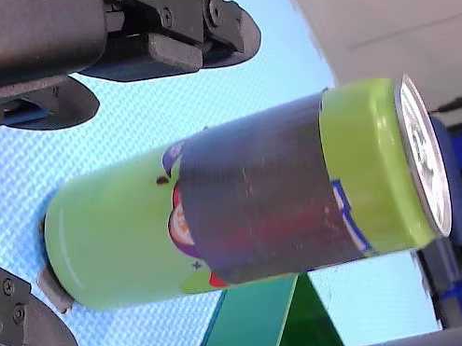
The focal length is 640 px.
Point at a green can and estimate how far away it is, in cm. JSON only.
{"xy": [325, 179], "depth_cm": 17.1}
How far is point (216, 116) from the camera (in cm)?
37.3
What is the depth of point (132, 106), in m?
0.31
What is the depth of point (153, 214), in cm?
20.3
